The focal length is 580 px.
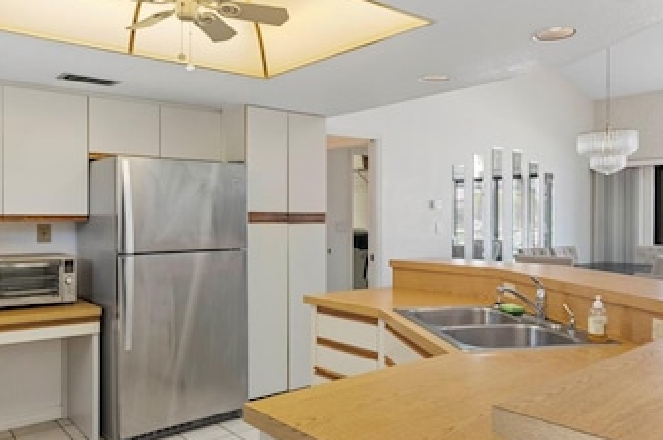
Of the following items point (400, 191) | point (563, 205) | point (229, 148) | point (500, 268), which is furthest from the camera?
point (563, 205)

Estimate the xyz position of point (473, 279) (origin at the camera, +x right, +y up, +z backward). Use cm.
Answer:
(77, -32, -313)

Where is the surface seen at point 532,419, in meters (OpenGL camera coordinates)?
(0.27, -0.27, -0.78)

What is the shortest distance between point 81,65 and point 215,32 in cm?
100

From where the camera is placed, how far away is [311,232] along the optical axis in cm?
448

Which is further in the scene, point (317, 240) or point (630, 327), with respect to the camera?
point (317, 240)

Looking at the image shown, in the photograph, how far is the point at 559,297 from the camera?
2.55m

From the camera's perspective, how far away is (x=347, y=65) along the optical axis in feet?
10.0

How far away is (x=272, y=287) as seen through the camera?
13.9 feet

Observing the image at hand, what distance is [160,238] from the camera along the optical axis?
3572mm

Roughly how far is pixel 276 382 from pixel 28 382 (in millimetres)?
1638

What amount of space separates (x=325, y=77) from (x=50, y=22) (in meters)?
1.42

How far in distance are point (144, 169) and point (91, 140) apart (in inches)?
21.1

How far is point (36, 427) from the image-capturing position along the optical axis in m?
3.79

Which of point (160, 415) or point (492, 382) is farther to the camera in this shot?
point (160, 415)

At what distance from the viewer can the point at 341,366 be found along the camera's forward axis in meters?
3.08

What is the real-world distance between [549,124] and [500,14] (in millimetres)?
5989

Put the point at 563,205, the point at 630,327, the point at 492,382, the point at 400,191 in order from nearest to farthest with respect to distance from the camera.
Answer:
the point at 492,382, the point at 630,327, the point at 400,191, the point at 563,205

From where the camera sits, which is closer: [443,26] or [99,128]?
[443,26]

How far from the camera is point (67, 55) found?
290 cm

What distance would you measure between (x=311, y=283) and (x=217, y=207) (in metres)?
1.05

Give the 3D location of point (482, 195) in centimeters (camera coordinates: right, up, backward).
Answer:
(177, 29, -672)

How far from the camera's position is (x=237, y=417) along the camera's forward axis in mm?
3957
